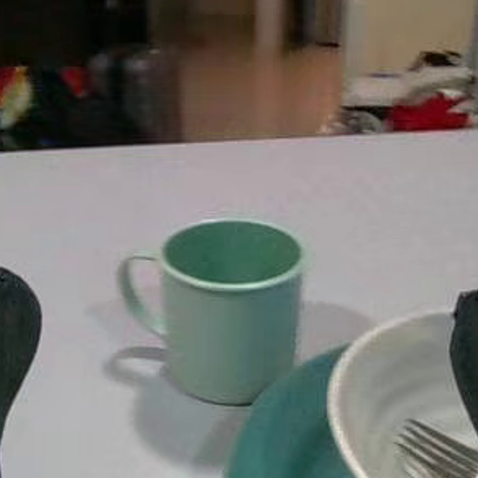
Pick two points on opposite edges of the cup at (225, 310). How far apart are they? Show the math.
Actual size: about 8.2 cm
Edges: (166, 342), (301, 270)
Size in the image = sqrt((301 - 166)^2 + (342 - 270)^2) = 153 px
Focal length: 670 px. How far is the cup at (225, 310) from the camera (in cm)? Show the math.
Distance from the camera = focal length * actual size / size in the image = 670 * 8.2 / 153 = 35.9 cm
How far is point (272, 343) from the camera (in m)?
0.338
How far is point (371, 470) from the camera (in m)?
0.259
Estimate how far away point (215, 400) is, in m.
0.353
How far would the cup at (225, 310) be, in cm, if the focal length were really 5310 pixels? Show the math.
Distance from the camera = focal length * actual size / size in the image = 5310 * 8.2 / 153 = 284.6 cm
